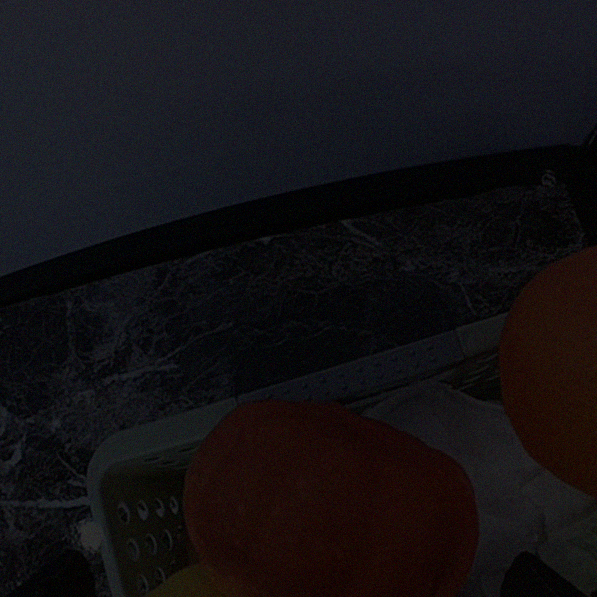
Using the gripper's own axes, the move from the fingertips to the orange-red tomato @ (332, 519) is 0.7 cm right, 1.1 cm up and 1.0 cm forward.
